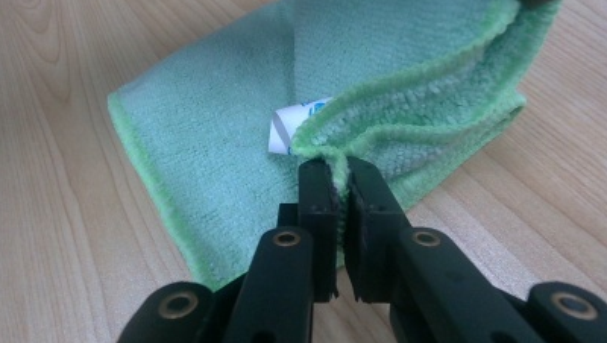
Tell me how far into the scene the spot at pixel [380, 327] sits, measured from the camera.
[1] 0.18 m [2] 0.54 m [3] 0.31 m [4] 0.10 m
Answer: [4] 0.10 m
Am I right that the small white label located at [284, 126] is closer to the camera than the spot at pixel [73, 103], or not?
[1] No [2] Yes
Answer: [2] Yes
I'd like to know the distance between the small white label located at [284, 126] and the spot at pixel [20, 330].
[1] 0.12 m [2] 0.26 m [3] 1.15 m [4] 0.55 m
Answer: [1] 0.12 m
